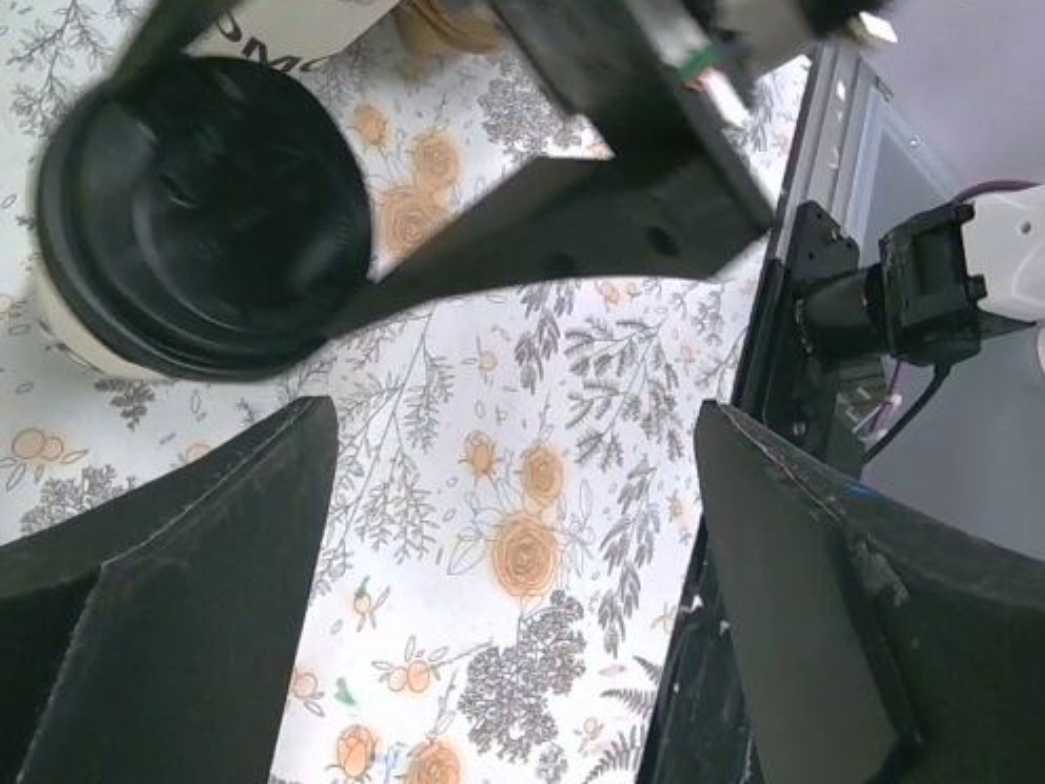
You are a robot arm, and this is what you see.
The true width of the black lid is 83 mm.
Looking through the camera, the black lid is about 209 mm away.
